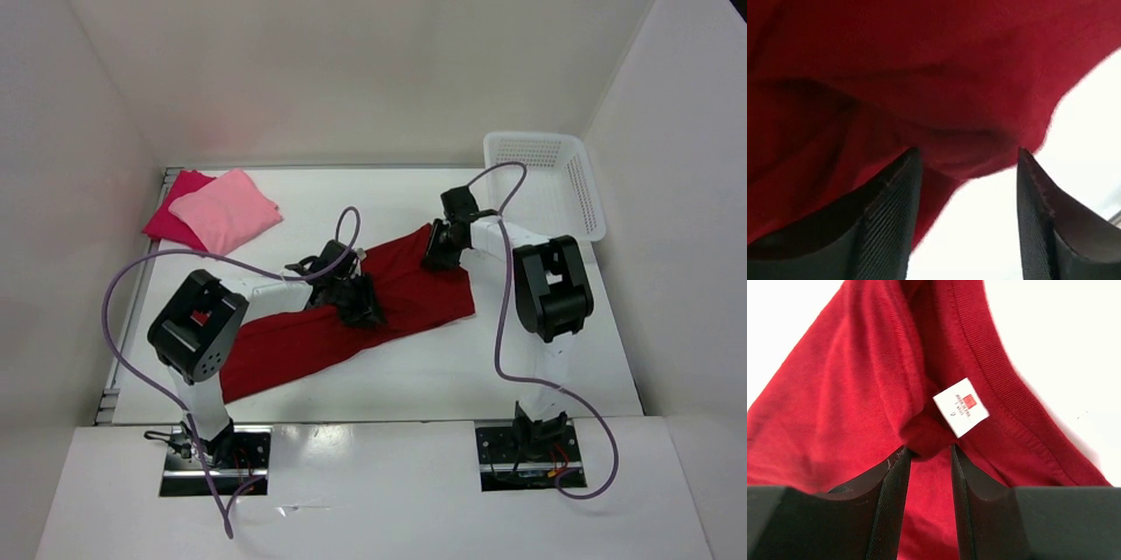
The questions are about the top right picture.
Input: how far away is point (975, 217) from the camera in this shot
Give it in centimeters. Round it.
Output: Looks like 23 centimeters.
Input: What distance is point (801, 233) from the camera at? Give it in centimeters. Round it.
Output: Depth: 8 centimeters.
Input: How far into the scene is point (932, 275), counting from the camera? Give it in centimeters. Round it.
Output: Its depth is about 24 centimeters.
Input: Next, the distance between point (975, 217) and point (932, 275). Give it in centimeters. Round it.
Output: Straight line: 4 centimeters.
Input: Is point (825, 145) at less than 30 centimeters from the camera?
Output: yes
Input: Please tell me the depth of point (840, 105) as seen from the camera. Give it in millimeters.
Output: Roughly 132 millimeters from the viewpoint.
